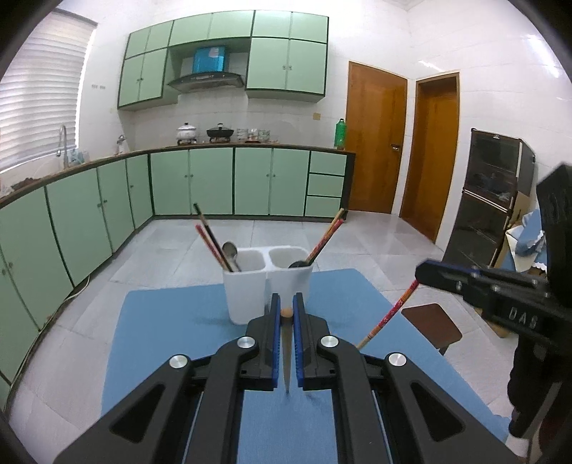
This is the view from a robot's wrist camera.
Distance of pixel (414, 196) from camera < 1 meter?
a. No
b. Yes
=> a
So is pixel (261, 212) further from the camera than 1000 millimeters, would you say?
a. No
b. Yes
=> b
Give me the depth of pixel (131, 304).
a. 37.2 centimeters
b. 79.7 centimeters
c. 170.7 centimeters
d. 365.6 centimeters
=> a
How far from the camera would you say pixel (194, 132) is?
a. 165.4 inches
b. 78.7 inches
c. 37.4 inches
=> b
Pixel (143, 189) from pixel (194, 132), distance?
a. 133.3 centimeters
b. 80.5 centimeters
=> b
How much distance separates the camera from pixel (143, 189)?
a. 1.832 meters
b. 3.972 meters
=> a
